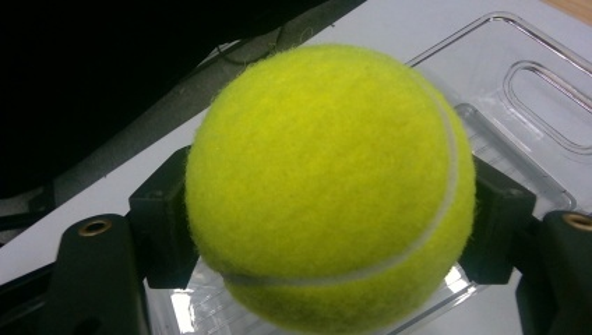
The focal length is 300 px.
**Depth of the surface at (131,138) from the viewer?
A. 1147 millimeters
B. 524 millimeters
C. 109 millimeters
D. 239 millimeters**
A

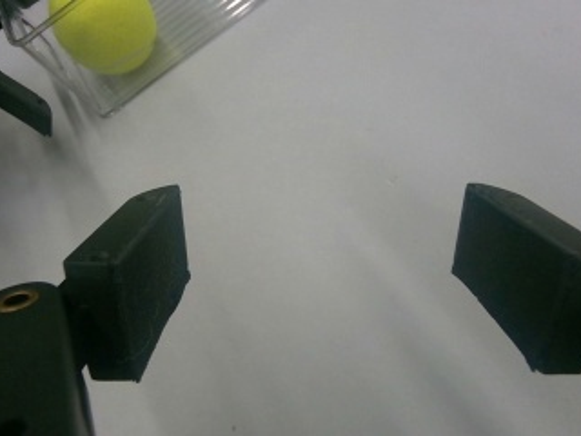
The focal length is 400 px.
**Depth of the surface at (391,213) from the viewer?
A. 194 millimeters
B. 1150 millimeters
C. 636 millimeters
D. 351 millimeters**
A

